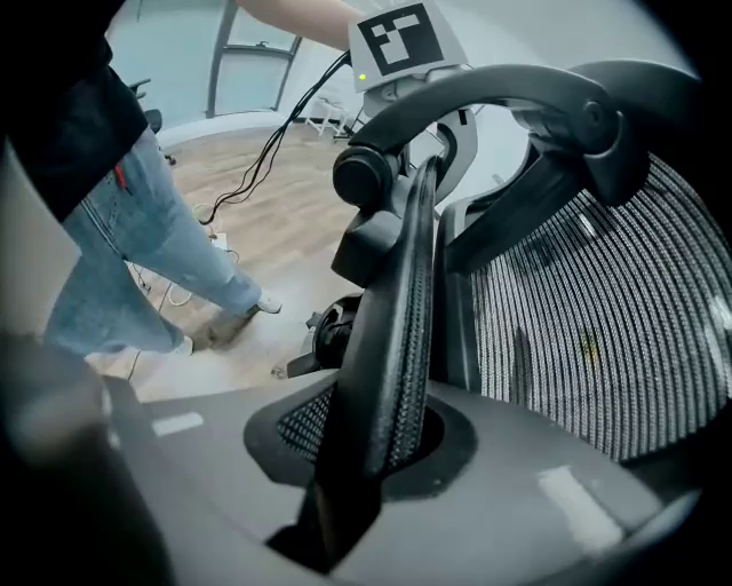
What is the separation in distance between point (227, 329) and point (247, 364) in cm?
22.2

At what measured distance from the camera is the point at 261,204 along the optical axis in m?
1.14

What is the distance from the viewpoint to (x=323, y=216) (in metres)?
1.39

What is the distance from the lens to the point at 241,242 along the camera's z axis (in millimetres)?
969

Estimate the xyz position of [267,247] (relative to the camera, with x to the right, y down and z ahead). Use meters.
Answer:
(-0.668, -0.271, 1.046)

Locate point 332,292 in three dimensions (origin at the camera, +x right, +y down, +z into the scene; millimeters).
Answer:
(-238, 28, 1166)

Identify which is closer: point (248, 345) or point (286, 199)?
point (248, 345)

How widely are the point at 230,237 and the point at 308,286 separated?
0.63m

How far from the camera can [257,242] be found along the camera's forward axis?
102.8cm

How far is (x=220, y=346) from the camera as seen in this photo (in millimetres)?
721

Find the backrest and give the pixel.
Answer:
[595,332]

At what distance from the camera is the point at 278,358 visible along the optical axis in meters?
0.85

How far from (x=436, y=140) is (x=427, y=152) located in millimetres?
200

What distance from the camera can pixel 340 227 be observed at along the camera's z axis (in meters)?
1.44

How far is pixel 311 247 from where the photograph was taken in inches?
48.01

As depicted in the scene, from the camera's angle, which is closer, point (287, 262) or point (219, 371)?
point (219, 371)

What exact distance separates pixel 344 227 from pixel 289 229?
1.568ft

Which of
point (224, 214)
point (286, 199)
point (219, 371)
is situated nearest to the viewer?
point (219, 371)
